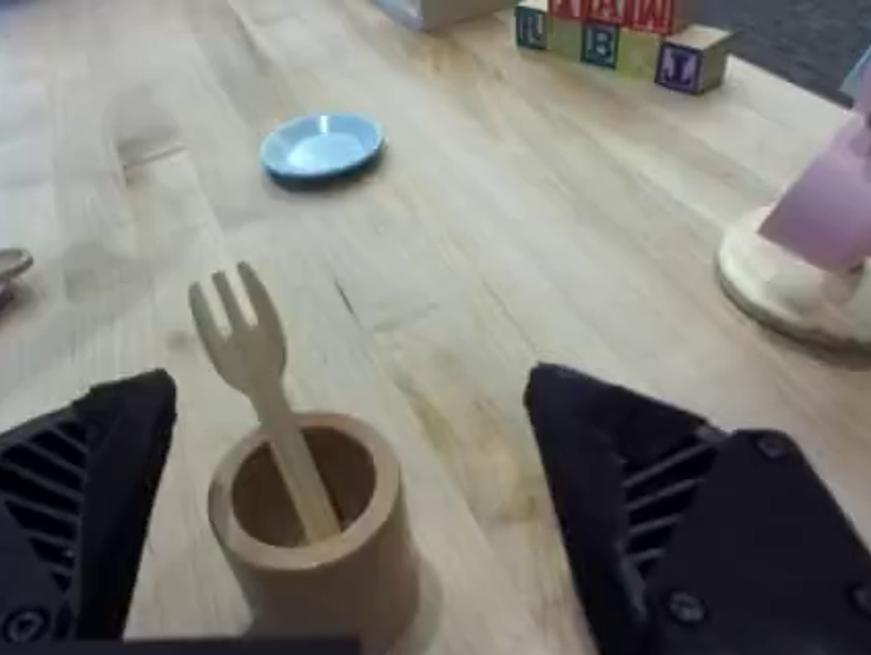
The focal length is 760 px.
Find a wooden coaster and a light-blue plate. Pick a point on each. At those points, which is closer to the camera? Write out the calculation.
Wooden coaster: at (841, 302), depth ≈ 30.6 cm
Light-blue plate: at (323, 145), depth ≈ 48.6 cm
Comparison: 30.6 < 48.6
Answer: wooden coaster
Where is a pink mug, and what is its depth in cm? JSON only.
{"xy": [857, 182], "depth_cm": 25.3}
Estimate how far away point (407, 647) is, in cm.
23.7
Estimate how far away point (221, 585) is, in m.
0.27
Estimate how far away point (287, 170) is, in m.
0.45
